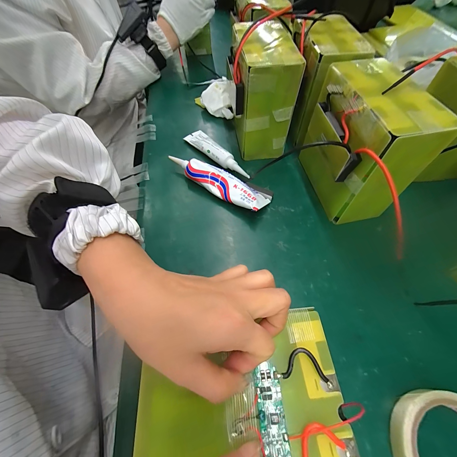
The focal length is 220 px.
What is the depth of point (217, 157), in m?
0.374
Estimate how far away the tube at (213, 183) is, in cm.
34.9
